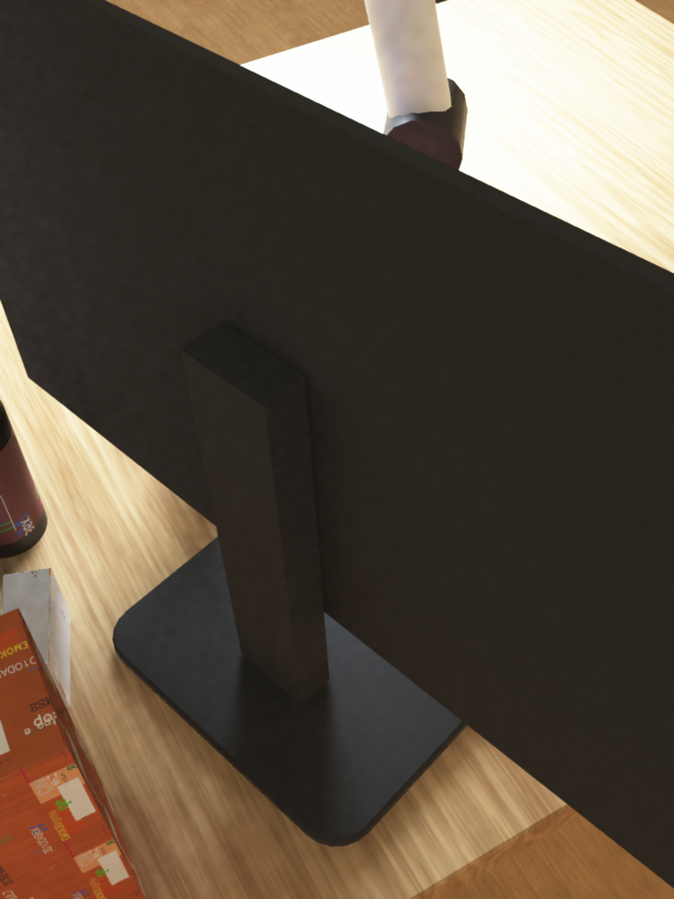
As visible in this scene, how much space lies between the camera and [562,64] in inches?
46.28

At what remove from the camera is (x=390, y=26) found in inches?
32.67

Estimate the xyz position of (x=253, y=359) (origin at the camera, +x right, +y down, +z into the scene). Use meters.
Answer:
(-0.038, -0.041, 0.479)

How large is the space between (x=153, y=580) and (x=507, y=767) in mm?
271

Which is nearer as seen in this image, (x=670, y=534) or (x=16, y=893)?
(x=670, y=534)

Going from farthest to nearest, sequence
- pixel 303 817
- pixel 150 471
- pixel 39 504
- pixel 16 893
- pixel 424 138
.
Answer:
pixel 424 138, pixel 39 504, pixel 150 471, pixel 303 817, pixel 16 893

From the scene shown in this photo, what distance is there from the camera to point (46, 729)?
443 millimetres

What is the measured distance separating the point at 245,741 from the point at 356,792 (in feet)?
0.247

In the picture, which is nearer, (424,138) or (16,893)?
(16,893)

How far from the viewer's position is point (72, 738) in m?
0.497

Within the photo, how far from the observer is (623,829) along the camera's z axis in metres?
0.511

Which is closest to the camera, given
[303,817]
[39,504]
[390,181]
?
[390,181]

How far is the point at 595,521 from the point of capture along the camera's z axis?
0.385 m

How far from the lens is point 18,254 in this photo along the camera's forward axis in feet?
2.073

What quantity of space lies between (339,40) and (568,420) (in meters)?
0.983

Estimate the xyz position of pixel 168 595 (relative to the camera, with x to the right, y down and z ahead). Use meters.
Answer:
(-0.114, 0.099, 0.720)

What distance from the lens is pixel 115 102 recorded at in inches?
17.80

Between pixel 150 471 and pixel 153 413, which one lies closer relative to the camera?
pixel 153 413

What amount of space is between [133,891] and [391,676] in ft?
0.664

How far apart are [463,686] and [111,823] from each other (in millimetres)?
196

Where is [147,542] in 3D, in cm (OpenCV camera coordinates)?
(-13.6, 6.6, 76.3)

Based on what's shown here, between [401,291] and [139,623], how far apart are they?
394 millimetres

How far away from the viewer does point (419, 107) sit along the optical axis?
0.878 meters
